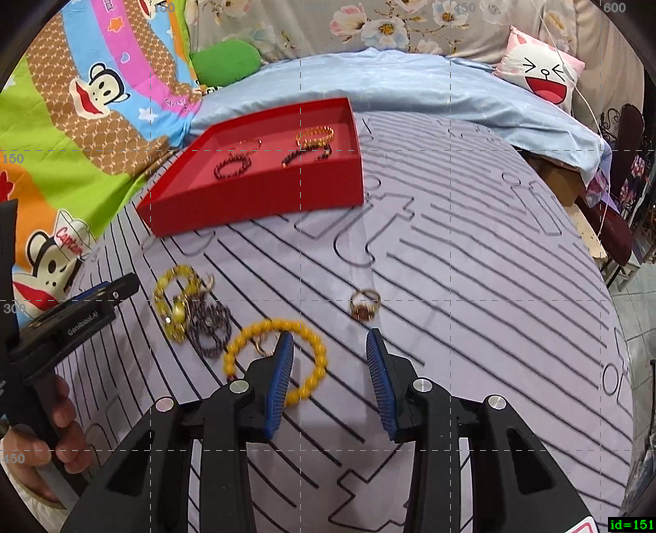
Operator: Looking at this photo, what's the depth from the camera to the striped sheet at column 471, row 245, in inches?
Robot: 7.1 in
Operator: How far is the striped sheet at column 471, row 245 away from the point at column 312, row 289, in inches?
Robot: 5.1 in
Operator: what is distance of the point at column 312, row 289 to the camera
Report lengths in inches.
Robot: 7.0 in
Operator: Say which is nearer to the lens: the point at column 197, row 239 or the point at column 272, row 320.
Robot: the point at column 272, row 320
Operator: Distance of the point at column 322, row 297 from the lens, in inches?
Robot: 6.9 in
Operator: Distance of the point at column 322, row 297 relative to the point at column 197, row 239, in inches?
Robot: 6.0 in
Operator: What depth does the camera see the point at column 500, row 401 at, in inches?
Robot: 2.5 in
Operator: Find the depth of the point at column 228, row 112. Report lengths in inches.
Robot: 18.7 in
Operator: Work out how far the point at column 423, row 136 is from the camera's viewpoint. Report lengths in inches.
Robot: 12.0 in
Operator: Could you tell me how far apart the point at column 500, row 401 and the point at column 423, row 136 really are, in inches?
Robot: 13.8 in
